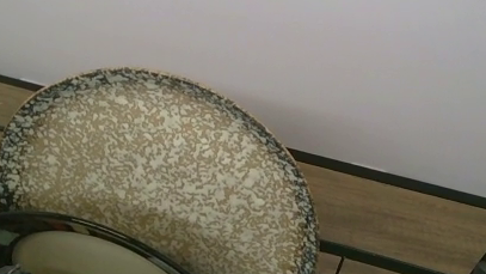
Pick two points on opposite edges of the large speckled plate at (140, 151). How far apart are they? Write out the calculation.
Real size ≈ 25.2 cm
Opposite edges: (23, 106), (314, 262)
Apparent size = √((314 - 23)² + (262 - 106)²) = 330 px
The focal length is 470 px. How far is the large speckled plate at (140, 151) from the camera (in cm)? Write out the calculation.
Distance = focal length · real size / apparent size = 470 · 25.2 / 330 = 35.9 cm
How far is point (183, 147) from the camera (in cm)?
35.2
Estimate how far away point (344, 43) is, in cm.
56.4
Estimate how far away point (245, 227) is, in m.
0.371
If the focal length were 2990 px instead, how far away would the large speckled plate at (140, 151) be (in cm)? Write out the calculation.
Distance = focal length · real size / apparent size = 2990 · 25.2 / 330 = 228.3 cm
